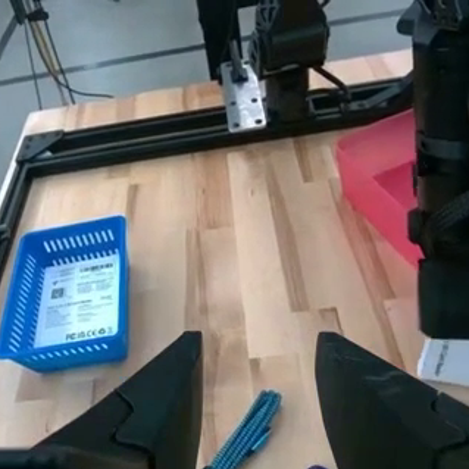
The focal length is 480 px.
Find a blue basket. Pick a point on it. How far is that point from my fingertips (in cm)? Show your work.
Where the fingertips would meet: pixel (261, 352), depth ≈ 11.0 cm
Blue basket: pixel (68, 291), depth ≈ 49.5 cm
Forward = object depth - fingertip depth = 49.5 - 11.0 = 38.5 cm
Right of the fingertips ≈ -16.5 cm
Down from the fingertips ≈ 0.5 cm
Straight-line distance = √(forward² + right² + down²) = √(38.5² + (-16.5)² + 0.5²) = 41.9 cm
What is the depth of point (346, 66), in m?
0.738
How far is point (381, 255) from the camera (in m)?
0.495
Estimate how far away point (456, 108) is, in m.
0.243
